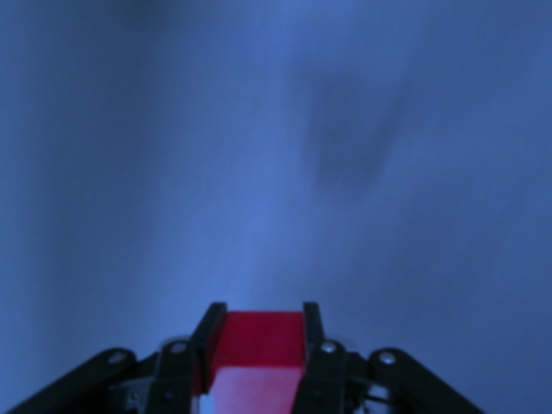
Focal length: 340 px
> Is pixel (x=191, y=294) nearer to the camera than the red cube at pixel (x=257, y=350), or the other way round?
red cube at pixel (x=257, y=350)
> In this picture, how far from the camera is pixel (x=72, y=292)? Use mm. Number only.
297
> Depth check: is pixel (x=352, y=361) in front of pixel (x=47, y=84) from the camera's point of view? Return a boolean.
True
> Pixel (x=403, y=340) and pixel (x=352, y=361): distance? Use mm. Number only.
187
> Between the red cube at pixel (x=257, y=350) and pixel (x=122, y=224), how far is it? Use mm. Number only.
191
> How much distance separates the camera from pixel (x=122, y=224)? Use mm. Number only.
268
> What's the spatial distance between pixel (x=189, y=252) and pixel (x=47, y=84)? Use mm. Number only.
160
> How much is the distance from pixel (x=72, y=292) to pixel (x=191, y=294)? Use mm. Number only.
112
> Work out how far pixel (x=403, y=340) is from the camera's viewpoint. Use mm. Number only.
277
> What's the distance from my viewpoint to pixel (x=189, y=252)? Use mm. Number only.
270
